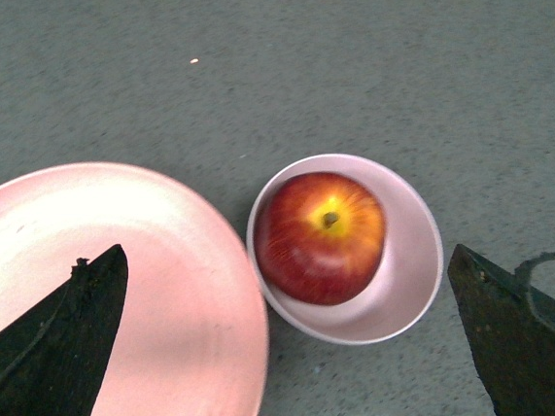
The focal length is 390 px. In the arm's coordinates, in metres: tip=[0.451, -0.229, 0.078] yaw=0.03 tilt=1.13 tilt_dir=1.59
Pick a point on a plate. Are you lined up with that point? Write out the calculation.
Plate: at (190, 350)
Spot straight below the gripper: (249, 366)
Gap right in the image ≈ -0.036 m
Gap up in the image ≈ 0.011 m
Image right, in the arm's axes = (cos(yaw), sin(yaw)) = (cos(0.03), sin(0.03)) = (1.000, 0.030)
Image up, in the arm's axes = (-sin(yaw), cos(yaw)) = (-0.030, 1.000)
Move = gap right × image right + gap up × image up = -0.036 × (1.000, 0.030) + 0.011 × (-0.030, 1.000) = (-0.036, 0.010) m
Goal = tip + move = (0.451, -0.229) + (-0.036, 0.010) = (0.415, -0.219) m
Length of the move = √((-0.036)² + 0.010²) = 0.037 m
Lined up (within 0.02 m)? 0.037 ≥ 0.02, so no
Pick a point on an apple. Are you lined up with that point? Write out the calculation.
Apple: at (320, 228)
Spot straight below the gripper: (249, 366)
Gap right in the image ≈ 0.035 m
Gap up in the image ≈ 0.062 m
Image right, in the arm's axes = (cos(yaw), sin(yaw)) = (cos(0.03), sin(0.03)) = (1.000, 0.030)
Image up, in the arm's axes = (-sin(yaw), cos(yaw)) = (-0.030, 1.000)
Move = gap right × image right + gap up × image up = 0.035 × (1.000, 0.030) + 0.062 × (-0.030, 1.000) = (0.033, 0.063) m
Goal = tip + move = (0.451, -0.229) + (0.033, 0.063) = (0.484, -0.166) m
Length of the move = √(0.033² + 0.063²) = 0.071 m
Lined up (within 0.02 m)? 0.071 ≥ 0.02, so no
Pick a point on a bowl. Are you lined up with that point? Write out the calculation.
Bowl: at (401, 290)
Spot straight below the gripper: (249, 366)
Gap right in the image ≈ 0.097 m
Gap up in the image ≈ 0.046 m
Image right, in the arm's axes = (cos(yaw), sin(yaw)) = (cos(0.03), sin(0.03)) = (1.000, 0.030)
Image up, in the arm's axes = (-sin(yaw), cos(yaw)) = (-0.030, 1.000)
Move = gap right × image right + gap up × image up = 0.097 × (1.000, 0.030) + 0.046 × (-0.030, 1.000) = (0.096, 0.049) m
Goal = tip + move = (0.451, -0.229) + (0.096, 0.049) = (0.547, -0.180) m
Length of the move = √(0.096² + 0.049²) = 0.108 m
Lined up (within 0.02 m)? 0.108 ≥ 0.02, so no
